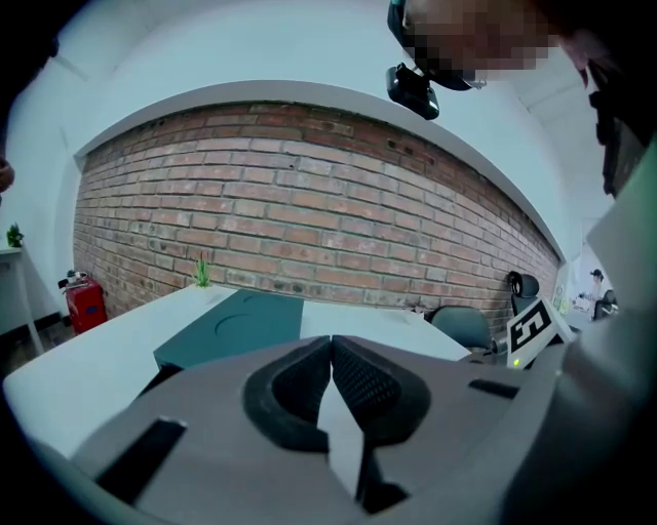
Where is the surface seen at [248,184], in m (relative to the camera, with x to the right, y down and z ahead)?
(-0.264, -0.254, 0.443)

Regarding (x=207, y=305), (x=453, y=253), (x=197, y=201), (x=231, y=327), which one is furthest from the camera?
(x=453, y=253)

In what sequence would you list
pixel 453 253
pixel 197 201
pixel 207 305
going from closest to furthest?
pixel 207 305, pixel 197 201, pixel 453 253

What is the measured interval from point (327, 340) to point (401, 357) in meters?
0.051

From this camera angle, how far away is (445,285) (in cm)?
56.5

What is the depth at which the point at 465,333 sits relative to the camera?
47.8cm

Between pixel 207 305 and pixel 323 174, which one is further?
pixel 323 174

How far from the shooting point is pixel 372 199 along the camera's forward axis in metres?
0.493

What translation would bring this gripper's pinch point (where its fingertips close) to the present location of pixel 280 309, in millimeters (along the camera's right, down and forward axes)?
(-96, 33, 154)

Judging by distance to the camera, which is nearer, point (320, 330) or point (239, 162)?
point (320, 330)

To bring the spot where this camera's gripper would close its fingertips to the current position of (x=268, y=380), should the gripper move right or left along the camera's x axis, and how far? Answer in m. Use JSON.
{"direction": "left", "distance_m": 0.033}

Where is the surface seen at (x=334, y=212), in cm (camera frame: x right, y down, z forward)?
(1.4, -15.8, 48.6)

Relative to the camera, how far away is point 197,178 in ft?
1.363

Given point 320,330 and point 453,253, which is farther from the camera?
point 453,253

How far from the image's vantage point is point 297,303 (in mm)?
307

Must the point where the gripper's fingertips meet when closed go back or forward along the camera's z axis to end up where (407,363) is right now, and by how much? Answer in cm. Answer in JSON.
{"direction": "back", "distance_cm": 4.6}

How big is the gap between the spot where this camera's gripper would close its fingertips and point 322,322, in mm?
287

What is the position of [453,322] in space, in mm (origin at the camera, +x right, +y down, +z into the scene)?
(500, 248, 505)

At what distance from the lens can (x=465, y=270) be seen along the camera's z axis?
0.573m

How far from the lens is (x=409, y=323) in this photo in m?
0.427

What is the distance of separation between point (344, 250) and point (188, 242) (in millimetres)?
555

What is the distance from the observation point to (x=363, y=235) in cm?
50.2

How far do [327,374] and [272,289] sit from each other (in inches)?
16.95

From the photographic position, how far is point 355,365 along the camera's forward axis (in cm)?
8.0

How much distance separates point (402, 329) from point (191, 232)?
75.4 centimetres

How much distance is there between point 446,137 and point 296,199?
23.28 inches

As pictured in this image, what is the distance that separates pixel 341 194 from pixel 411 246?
311 millimetres
